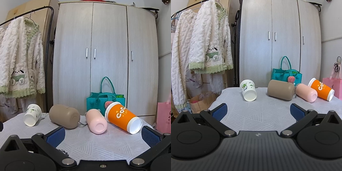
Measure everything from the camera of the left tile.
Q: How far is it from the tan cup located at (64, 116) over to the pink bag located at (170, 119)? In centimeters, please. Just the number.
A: 79.4
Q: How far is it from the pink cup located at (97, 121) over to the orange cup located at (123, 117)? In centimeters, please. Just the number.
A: 9.3
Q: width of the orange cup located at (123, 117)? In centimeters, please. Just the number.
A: 7.0
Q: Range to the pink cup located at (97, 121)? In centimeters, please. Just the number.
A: 35.9
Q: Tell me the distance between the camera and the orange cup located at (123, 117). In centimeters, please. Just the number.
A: 39.3
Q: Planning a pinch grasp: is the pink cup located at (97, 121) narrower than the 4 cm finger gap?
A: No.
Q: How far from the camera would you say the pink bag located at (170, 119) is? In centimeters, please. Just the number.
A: 81.9
